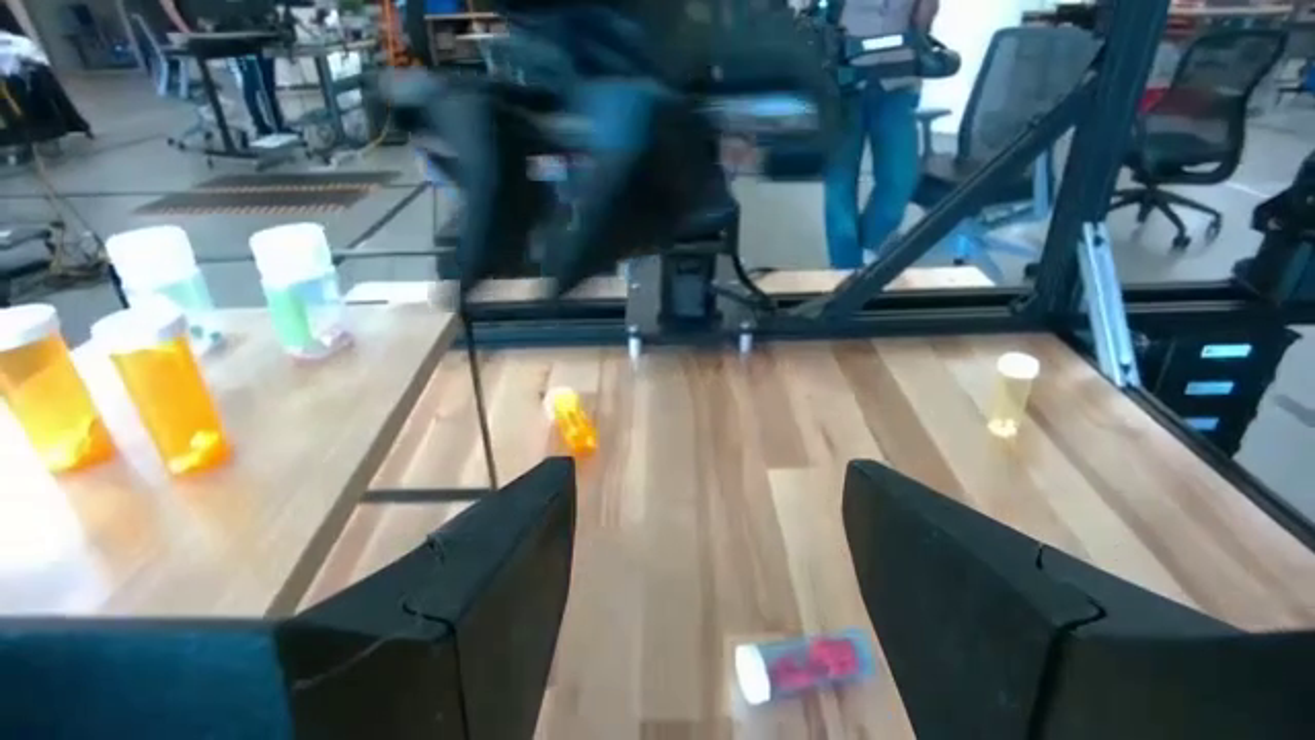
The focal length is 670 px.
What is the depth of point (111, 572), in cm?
21.5
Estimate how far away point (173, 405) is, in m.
0.254
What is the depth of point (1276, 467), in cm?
181.2
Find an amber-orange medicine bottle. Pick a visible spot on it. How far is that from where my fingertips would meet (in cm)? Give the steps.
Where the fingertips would meet: at (723, 492), depth ~ 11.0 cm
Amber-orange medicine bottle: at (138, 331), depth ~ 24.0 cm
Forward = object depth - fingertip depth = 24.0 - 11.0 = 13.0 cm
Right of the fingertips ~ -20.1 cm
Down from the fingertips ~ -3.5 cm
Straight-line distance = sqrt(forward**2 + right**2 + down**2) = sqrt(13.0**2 + (-20.1)**2 + (-3.5)**2) = 24.2 cm
